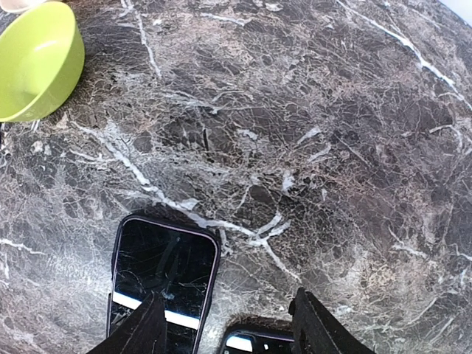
Prompt: Give the vertical distance between the gripper's pointing direction and the green bowl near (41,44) in the hand-mounted camera view. A rough figure will do.
Response: 129 millimetres up

Prompt: How far the fingers are from the phone near (164,258)? A rough figure will do.
Response: about 86 millimetres

Prompt: Lateral shift needed to align the end effector with the green bowl? A rough figure will do.
Response: 185 millimetres left

